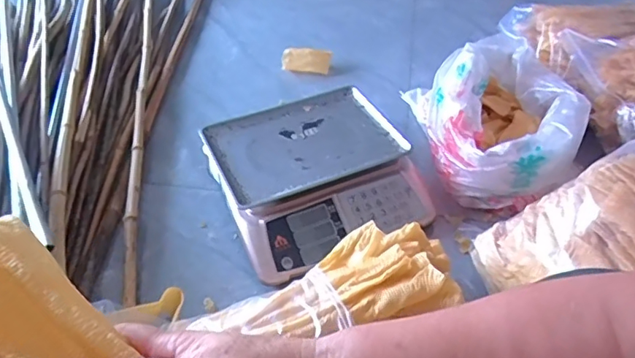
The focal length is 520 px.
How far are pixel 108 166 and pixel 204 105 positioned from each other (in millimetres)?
289

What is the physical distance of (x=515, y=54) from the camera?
1118 mm

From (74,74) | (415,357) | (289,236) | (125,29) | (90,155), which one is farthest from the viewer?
(125,29)

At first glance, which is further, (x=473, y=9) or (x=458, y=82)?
(x=473, y=9)

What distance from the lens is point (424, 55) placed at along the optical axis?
1.348 metres

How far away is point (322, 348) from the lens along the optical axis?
0.285 metres

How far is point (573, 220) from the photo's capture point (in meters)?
0.706

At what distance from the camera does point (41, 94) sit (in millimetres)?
1062

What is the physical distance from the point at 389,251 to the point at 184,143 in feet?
2.005

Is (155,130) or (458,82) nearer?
(458,82)

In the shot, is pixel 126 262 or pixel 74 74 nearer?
pixel 126 262

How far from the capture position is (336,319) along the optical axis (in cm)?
62.0

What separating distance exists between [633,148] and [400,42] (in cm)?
76.3

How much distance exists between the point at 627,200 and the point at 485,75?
1.465 feet

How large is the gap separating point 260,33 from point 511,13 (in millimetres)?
657

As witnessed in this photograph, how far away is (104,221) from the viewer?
944mm

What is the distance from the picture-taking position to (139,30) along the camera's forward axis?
139.4cm

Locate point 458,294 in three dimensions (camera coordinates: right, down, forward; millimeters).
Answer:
(174, 143, 644)

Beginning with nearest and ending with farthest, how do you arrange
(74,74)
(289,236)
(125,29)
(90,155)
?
(289,236), (90,155), (74,74), (125,29)

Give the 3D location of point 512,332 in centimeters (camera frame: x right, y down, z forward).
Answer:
(10.2, 8.0, 27.3)

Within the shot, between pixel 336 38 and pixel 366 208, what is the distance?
0.649 m

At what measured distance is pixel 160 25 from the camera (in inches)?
55.27

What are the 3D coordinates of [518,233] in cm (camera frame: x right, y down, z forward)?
(30.3, 8.2, 78.1)
